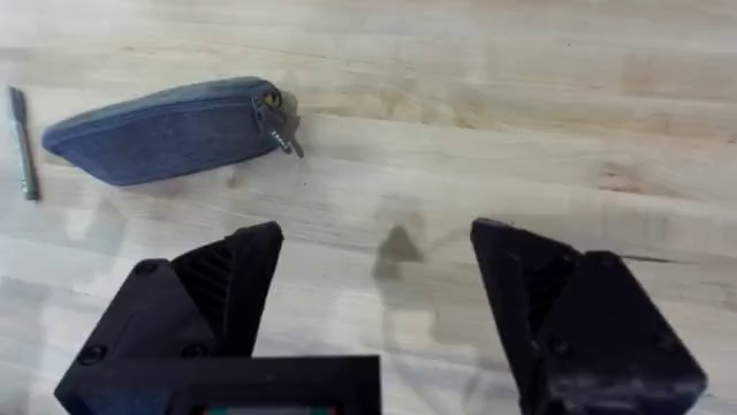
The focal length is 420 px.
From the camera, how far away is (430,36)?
0.431 metres

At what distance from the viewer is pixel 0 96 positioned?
20.29 inches

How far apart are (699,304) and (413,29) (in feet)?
1.204

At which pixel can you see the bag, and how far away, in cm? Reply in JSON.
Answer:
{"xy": [167, 129], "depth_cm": 38.7}

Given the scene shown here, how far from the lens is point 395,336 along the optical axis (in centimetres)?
40.8

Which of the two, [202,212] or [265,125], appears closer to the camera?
[265,125]

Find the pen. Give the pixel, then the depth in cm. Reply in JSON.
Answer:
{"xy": [22, 141], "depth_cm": 49.8}

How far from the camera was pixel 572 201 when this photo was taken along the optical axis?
1.285 ft

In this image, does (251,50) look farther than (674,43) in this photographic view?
Yes

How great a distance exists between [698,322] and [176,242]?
1.665ft

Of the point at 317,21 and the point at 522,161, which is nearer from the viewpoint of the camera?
the point at 522,161

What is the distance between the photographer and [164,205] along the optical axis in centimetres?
46.4

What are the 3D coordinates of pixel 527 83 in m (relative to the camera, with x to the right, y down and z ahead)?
(0.150, -0.115, 0.409)

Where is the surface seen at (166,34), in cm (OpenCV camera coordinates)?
(-23.8, -19.3, 48.4)

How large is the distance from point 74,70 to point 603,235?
0.608 m

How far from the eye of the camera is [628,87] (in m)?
0.393

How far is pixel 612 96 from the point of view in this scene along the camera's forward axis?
395mm

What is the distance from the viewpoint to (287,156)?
0.445 meters

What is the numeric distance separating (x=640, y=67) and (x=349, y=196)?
30.2 cm
